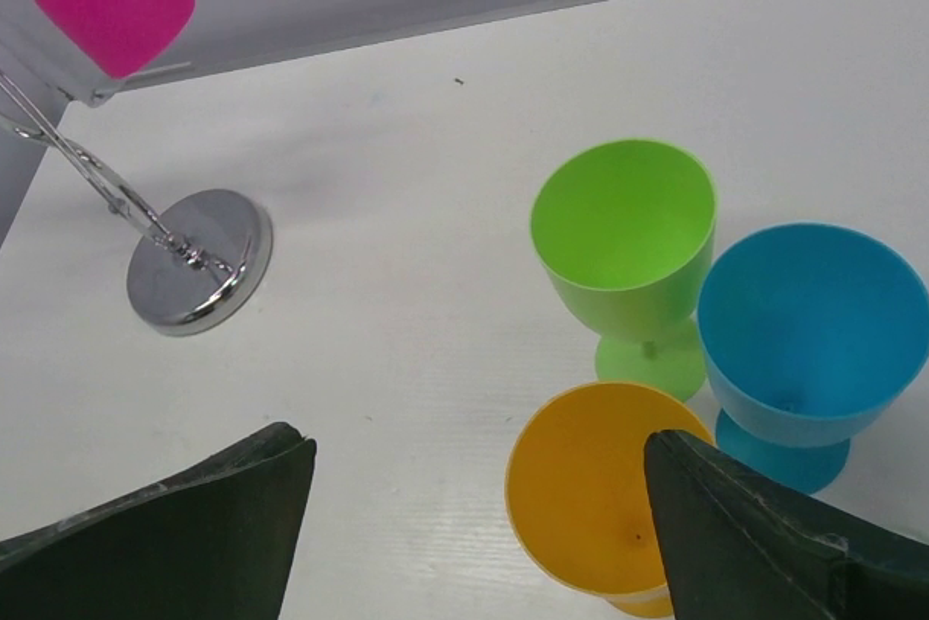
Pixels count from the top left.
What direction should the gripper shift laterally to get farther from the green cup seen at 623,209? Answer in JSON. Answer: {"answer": "left"}
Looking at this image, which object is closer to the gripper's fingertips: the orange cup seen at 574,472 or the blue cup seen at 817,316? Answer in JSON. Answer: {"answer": "orange cup"}
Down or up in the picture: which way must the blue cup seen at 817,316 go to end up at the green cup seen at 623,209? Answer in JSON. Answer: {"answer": "up"}
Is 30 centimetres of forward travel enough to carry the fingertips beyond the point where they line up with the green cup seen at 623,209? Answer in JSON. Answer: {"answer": true}
